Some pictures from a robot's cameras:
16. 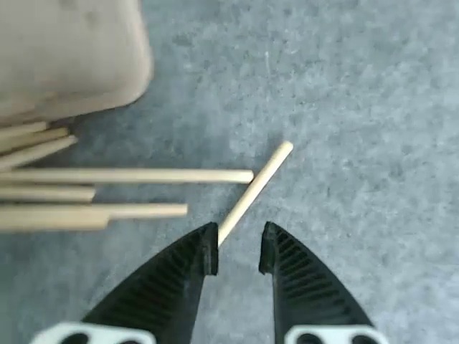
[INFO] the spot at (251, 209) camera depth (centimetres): 16
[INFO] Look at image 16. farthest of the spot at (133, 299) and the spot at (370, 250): spot at (370, 250)
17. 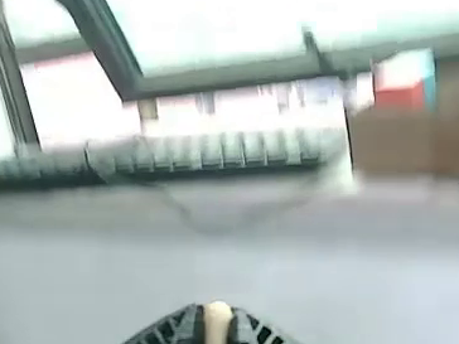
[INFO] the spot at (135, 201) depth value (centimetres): 52
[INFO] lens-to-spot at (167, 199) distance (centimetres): 50
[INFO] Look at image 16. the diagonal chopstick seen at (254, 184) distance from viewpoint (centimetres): 16
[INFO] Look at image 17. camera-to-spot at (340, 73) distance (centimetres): 76
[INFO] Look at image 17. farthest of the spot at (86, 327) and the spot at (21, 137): spot at (21, 137)
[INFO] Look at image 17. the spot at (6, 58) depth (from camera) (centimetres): 81
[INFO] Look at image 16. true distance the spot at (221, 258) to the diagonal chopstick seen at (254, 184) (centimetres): 4
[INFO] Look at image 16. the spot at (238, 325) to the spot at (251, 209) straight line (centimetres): 6
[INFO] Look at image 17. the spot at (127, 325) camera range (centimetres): 62
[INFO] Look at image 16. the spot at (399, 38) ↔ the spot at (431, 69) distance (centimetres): 2
